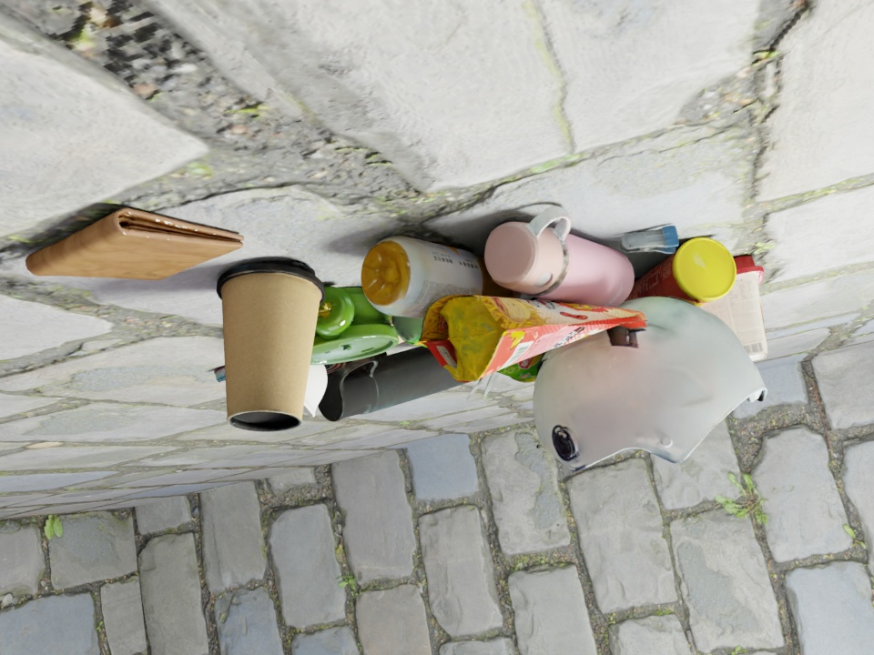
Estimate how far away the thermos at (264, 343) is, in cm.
71.6
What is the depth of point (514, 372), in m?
0.873
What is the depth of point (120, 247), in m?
0.595
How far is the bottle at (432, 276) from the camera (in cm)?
76.3
